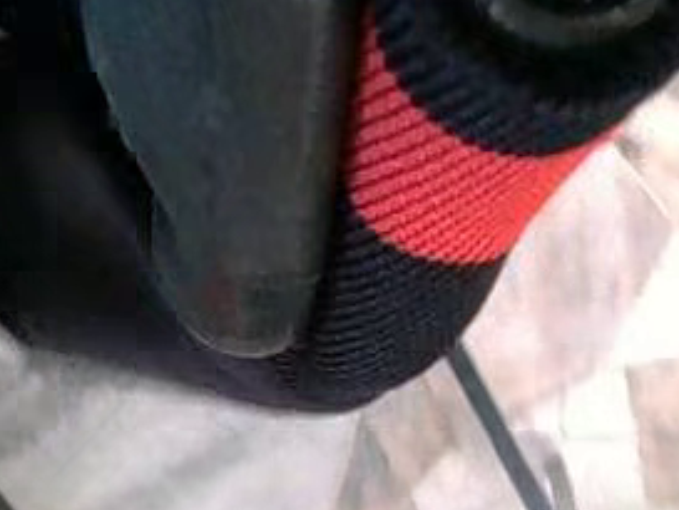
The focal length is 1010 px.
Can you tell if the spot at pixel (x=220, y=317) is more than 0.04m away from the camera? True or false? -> True
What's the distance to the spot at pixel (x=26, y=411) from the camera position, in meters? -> 0.959
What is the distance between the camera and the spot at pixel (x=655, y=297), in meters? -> 1.008
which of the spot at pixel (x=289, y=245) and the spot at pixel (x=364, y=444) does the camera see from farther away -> spot at pixel (x=364, y=444)
